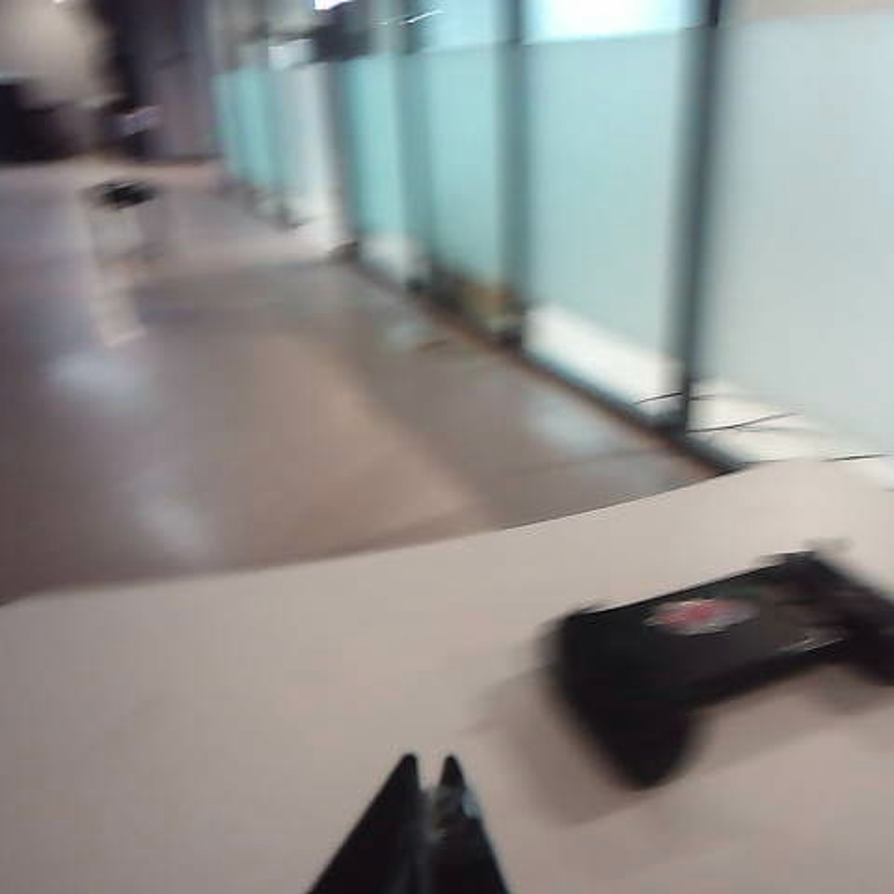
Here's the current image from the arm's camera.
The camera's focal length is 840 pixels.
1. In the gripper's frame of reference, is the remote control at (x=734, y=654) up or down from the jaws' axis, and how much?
down by 25.3 cm
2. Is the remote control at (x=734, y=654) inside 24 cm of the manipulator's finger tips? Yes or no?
no
